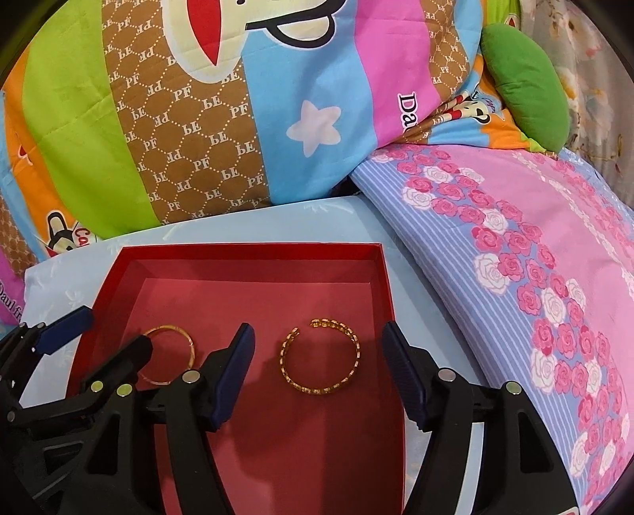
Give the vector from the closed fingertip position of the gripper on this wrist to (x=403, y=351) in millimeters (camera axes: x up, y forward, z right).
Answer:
(3, -39, 33)

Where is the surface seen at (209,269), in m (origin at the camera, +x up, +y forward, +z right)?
(-0.002, 0.202, -0.096)

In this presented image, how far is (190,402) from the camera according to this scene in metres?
0.06

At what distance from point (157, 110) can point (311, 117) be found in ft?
0.52

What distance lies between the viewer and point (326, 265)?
0.629 ft

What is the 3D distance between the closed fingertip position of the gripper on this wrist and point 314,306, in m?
0.07

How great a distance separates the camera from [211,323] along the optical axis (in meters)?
0.19

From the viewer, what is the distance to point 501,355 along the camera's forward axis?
128 mm

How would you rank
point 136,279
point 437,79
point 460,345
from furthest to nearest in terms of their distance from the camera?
point 437,79 > point 136,279 > point 460,345

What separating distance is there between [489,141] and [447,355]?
1.226 feet

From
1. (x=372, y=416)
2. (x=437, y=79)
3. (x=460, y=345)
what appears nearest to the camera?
(x=372, y=416)

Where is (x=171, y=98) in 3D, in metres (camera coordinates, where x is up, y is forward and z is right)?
(0.159, 0.159, -0.138)

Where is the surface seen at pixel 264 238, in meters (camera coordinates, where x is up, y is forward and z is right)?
(0.028, 0.244, -0.054)

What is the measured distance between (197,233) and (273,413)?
195mm

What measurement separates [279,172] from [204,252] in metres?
0.12

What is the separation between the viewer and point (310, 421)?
0.466 ft

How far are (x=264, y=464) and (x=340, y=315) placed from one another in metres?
0.13

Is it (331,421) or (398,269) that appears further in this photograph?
(398,269)

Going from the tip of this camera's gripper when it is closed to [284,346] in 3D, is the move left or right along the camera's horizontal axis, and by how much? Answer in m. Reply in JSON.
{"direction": "left", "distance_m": 0.026}

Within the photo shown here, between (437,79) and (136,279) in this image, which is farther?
(437,79)

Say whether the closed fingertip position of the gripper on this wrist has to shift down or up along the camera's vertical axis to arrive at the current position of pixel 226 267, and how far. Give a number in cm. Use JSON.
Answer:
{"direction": "up", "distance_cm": 3.6}

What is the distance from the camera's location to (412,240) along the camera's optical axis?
20.4 centimetres

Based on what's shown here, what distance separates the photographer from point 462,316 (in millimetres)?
158

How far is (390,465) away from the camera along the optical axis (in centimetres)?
11.7

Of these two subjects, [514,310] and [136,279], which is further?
[136,279]

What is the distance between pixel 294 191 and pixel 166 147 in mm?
153

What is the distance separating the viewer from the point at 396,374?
0.09 m
